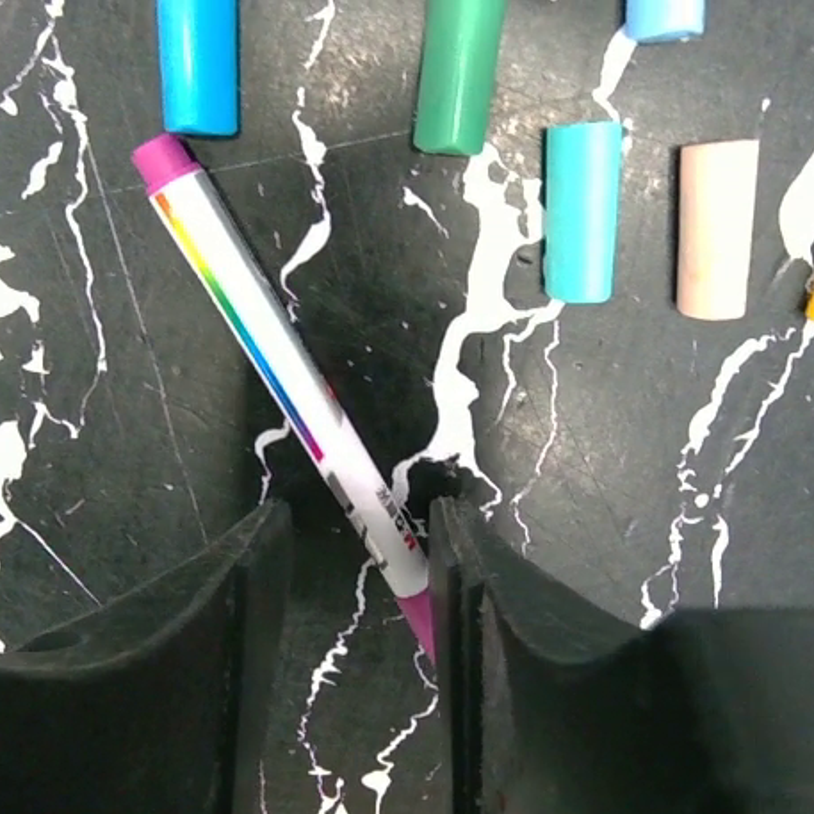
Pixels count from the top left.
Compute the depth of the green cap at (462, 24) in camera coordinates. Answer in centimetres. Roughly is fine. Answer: About 11 centimetres.
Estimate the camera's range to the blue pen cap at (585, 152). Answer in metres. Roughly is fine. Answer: Around 0.12 metres.
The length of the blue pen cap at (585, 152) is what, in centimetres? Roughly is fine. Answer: I'd put the blue pen cap at (585, 152) at 3 centimetres.
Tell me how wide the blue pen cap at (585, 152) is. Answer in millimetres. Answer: Approximately 12 millimetres.
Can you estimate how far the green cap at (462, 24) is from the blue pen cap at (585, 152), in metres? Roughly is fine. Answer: The distance is about 0.03 metres.
